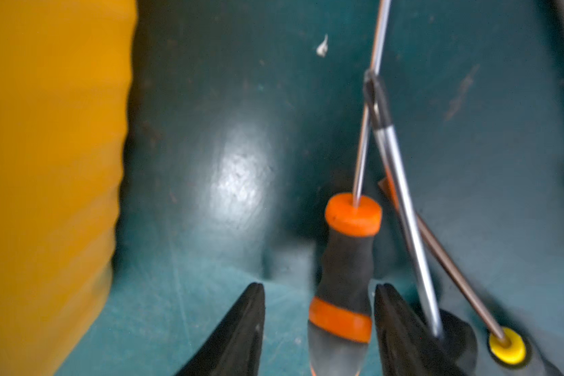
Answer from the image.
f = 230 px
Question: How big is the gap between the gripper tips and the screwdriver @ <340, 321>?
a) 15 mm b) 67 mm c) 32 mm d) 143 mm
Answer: a)

